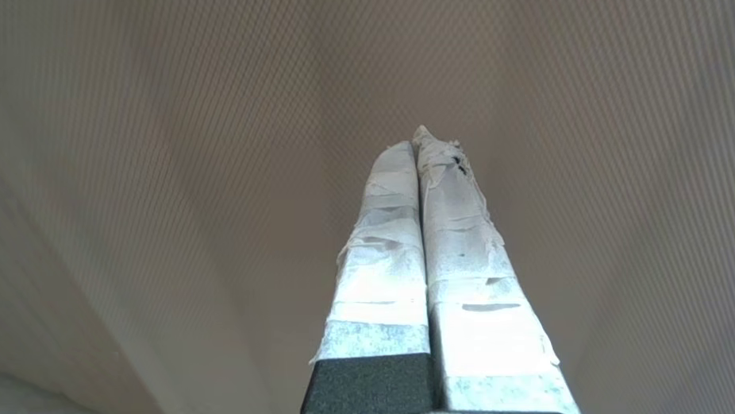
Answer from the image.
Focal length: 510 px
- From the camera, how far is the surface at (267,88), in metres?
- About 0.26 metres
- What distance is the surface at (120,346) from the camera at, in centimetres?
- About 59 centimetres
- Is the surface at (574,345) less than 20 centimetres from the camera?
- No
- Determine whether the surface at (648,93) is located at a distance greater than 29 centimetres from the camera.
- No
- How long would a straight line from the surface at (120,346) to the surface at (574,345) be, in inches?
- About 20 inches
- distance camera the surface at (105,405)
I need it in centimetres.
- About 79 centimetres
